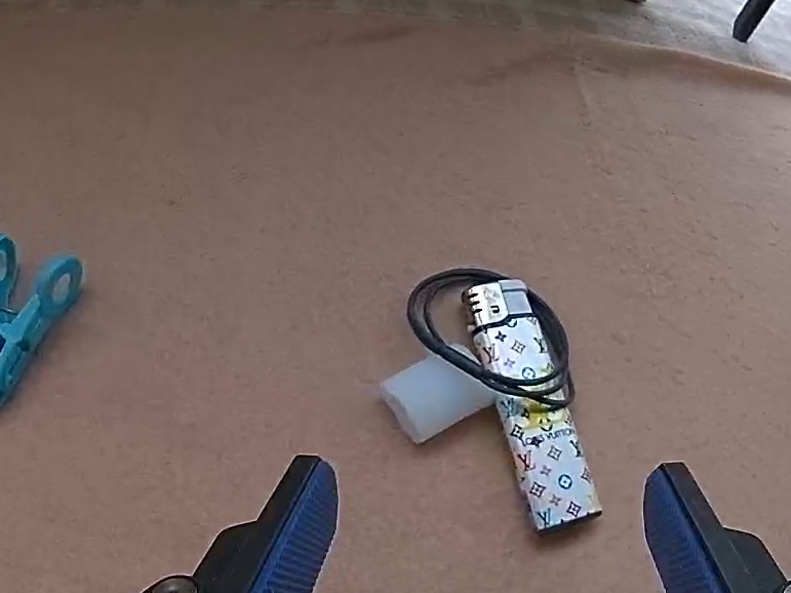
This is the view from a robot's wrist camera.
> Does the small white tube @ (x=427, y=396) surpass 6 centimeters in width? Return JSON.
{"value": false}
